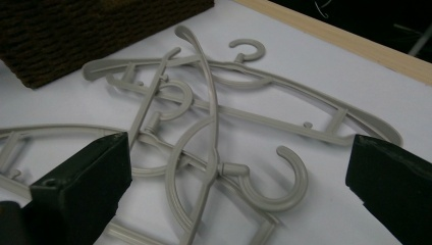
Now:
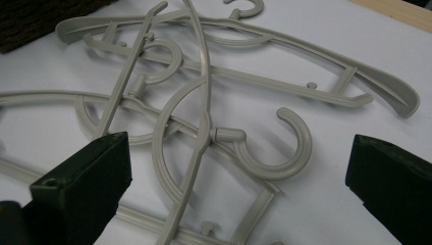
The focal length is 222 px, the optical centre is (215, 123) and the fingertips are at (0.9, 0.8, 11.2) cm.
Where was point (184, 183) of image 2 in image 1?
[193, 213]
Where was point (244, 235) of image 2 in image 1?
out of view
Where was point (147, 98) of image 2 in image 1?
[161, 133]
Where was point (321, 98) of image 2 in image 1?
[316, 137]
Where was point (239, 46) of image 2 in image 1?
[244, 87]
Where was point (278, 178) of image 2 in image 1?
[278, 210]
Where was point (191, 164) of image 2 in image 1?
[200, 195]
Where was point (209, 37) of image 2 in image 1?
[217, 78]
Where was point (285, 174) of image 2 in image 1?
[284, 206]
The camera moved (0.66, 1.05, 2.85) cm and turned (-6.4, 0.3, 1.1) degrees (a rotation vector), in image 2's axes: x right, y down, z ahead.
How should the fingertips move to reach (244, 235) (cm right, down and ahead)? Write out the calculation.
In image 1: out of view, so can't triangulate
Estimated depth ≈ 16.9 cm
Right of the camera = (x - centre x) · depth / focal length = (244 - 215) · 16.9 / 222 = 2.2 cm
Down from the camera = (y - centre y) · depth / focal length = (235 - 123) · 16.9 / 222 = 8.5 cm
From the fingertips = (right, down, depth) - fingertips = (2.2, 8.5, 16.9) - (0.9, 0.8, 11.2) = (1.3, 7.7, 5.7) cm
Would the fingertips close on that exact spot? no
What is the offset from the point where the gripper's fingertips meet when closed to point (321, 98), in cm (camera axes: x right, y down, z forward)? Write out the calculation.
In image 1: (316, 137)
Lens distortion: small
With the camera's turn undone = (316, 137) rotated by (6.4, -0.3, -1.1) degrees = (315, 110)
Shift in y = 110 - 98 = 12 px
Pixels from centre = 110 - 123 = -13 px
Depth = (focal length · move down - pixels from centre · move ahead) / shift = (222 · 1.05 - (-13) · 2.85) / 12 = (233.1 - (-37.05)) / 12 = 270.15 / 12 = 22.5 cm
Right of the camera ≈ 10.9 cm
Down from the camera ≈ -2.5 cm
From the fingertips = (right, down, depth) - fingertips = (10.9, -2.5, 22.5) - (0.9, 0.8, 11.2) = (10.0, -3.3, 11.3) cm
Would the fingertips close on that exact spot? no
